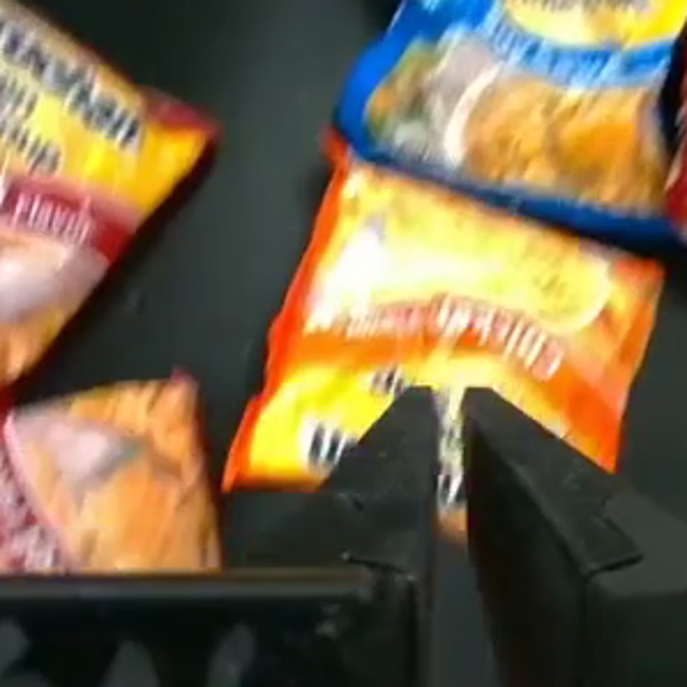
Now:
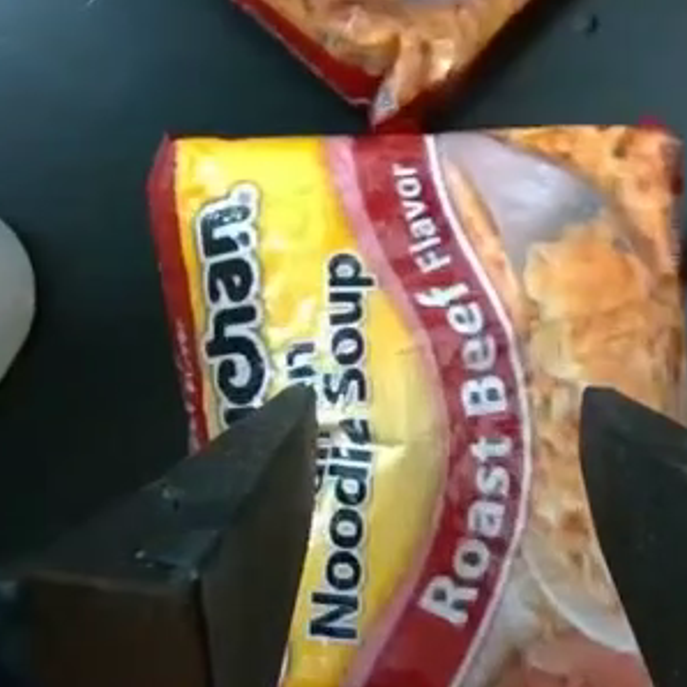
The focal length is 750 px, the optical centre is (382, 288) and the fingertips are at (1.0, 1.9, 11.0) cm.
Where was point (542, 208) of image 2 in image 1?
[95, 462]
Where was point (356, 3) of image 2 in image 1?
out of view
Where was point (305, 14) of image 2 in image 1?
out of view
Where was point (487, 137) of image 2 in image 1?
[52, 415]
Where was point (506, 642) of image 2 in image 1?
out of view
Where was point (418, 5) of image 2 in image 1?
out of view
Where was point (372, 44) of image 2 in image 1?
out of view
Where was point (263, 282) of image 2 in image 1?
out of view
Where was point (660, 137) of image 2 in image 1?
[182, 386]
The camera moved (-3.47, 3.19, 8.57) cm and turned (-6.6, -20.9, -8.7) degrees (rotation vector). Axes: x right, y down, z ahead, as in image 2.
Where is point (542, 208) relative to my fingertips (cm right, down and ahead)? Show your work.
Match in image 1: (95, 462)
Lens distortion: small
Corrected for the turn = (95, 462) rotated by (6.6, 20.9, 8.7) degrees = (369, 342)
Shift in x = 369 - 542 = -173 px
Pixels from centre = 369 - 382 = -13 px
Depth = (focal length × move right - pixels from centre × move ahead) / shift = (750 × (-3.47) - (-13) × 8.57) / (-173) = (-2602.5 - (-111.41)) / (-173) = -2491.09 / (-173) = 14.4 cm
Right of the camera = (x - centre x) × depth / focal length = (542 - 382) × 14.4 / 750 = 3.1 cm
Down from the camera = (y - centre y) × depth / focal length = (208 - 288) × 14.4 / 750 = -1.5 cm
Offset = (right, down, depth) - fingertips = (3.1, -1.5, 14.4) - (1.0, 1.9, 11.0) = (2.1, -3.4, 3.4) cm
If I closed now, would that point be between the fingertips? no
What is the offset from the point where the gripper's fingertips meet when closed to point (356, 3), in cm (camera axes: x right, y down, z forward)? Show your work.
Match in image 1: out of view, so can't triangulate
Depth by eye ≈ 15.5 cm
Right of the camera = (x - centre x) × depth / focal length = (356 - 382) × 15.5 / 750 = -0.5 cm
Down from the camera = (y - centre y) × depth / focal length = (3 - 288) × 15.5 / 750 = -5.9 cm
Offset = (right, down, depth) - fingertips = (-0.5, -5.9, 15.5) - (1.0, 1.9, 11.0) = (-1.5, -7.8, 4.5) cm
If I closed now, would that point be between the fingertips? no
